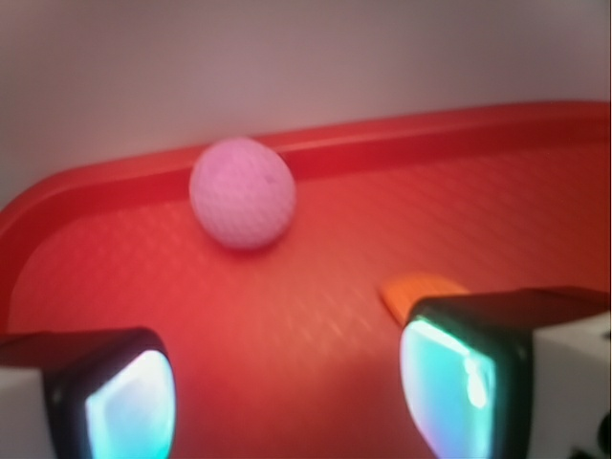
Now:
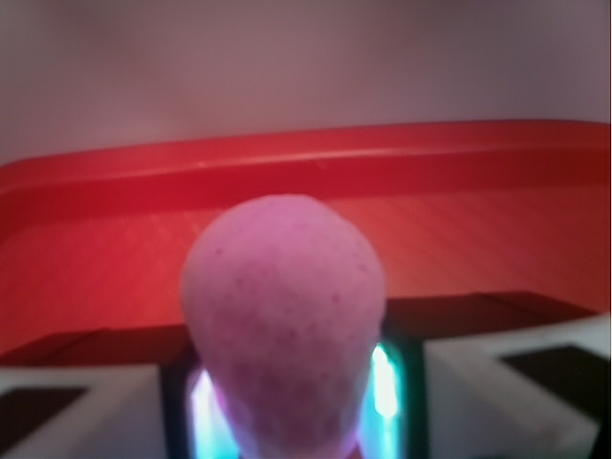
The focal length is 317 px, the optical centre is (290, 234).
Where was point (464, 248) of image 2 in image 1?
[404, 202]
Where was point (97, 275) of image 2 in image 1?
[129, 243]
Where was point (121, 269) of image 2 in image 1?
[148, 237]
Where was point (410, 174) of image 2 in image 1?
[359, 152]
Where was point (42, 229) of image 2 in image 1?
[84, 215]
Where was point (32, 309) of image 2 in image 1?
[79, 273]
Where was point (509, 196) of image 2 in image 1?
[437, 163]
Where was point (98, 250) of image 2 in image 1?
[129, 225]
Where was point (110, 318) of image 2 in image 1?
[141, 273]
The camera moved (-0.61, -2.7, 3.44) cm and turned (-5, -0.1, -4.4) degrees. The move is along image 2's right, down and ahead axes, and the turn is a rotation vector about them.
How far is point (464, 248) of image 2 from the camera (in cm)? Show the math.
Same point in image 1: (404, 202)
Lens distortion: small
Without the rotation = (404, 202) rotated by (5, 0.1, 4.4) degrees = (409, 183)
Shift in y = 183 - 248 = -65 px
Pixels from centre = 183 - 234 = -51 px
Depth = (focal length · move down - pixels from centre · move ahead) / shift = (317 · (-2.7) - (-51) · 3.44) / (-65) = (-855.9 - (-175.44)) / (-65) = -680.46 / (-65) = 10.5 cm
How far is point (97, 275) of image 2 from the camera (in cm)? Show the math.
Same point in image 1: (129, 243)
Lens distortion: too large to triangulate
Depth by eye ≈ 10.2 cm
